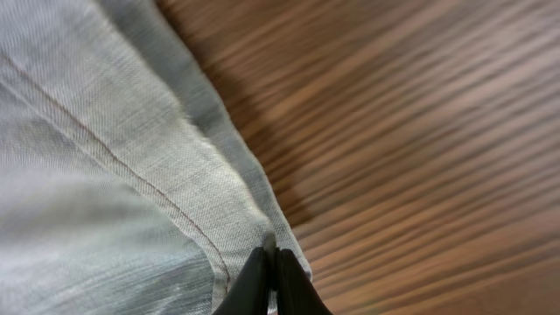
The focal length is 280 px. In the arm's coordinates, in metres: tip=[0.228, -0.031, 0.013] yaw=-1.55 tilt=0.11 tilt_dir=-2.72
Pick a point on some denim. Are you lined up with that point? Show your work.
Denim: at (141, 211)
Going straight down, the gripper lands at: (274, 210)
Gap right in the image ≈ -0.055 m
Gap up in the image ≈ -0.001 m
Image right, in the arm's axes = (cos(yaw), sin(yaw)) = (cos(-1.55), sin(-1.55)) = (0.021, -1.000)
Image up, in the arm's axes = (-sin(yaw), cos(yaw)) = (1.000, 0.021)
Move = gap right × image right + gap up × image up = -0.055 × (0.021, -1.000) + (-0.001) × (1.000, 0.021) = (-0.002, 0.055) m
Goal = tip + move = (0.228, -0.031) + (-0.002, 0.055) = (0.226, 0.024) m
Length of the move = √((-0.002)² + 0.055²) = 0.055 m
Lined up (within 0.02 m)? 0.055 ≥ 0.02, so no
